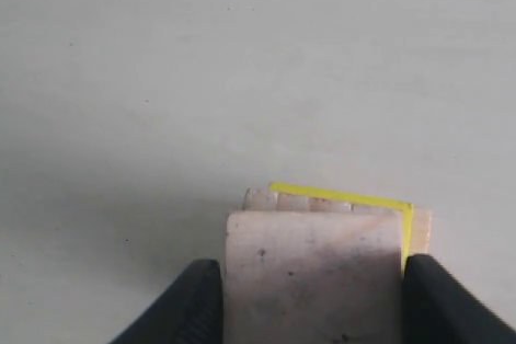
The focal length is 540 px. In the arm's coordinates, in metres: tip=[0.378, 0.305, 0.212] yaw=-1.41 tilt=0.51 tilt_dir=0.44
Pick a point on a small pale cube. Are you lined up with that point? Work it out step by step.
Small pale cube: at (313, 300)
Where the gripper would land: (312, 299)
Gap right in the image ≈ 0.001 m
Gap up in the image ≈ 0.001 m
Image right, in the arm's axes = (cos(yaw), sin(yaw)) = (cos(-1.41), sin(-1.41)) = (0.160, -0.987)
Image up, in the arm's axes = (-sin(yaw), cos(yaw)) = (0.987, 0.160)
Move = gap right × image right + gap up × image up = 0.001 × (0.160, -0.987) + 0.001 × (0.987, 0.160) = (0.001, -0.001) m
Goal = tip + move = (0.378, 0.305) + (0.001, -0.001) = (0.379, 0.304) m
Length of the move = √(0.001² + (-0.001)²) = 0.001 m
Lined up (within 0.02 m)? 0.001 < 0.02, so yes
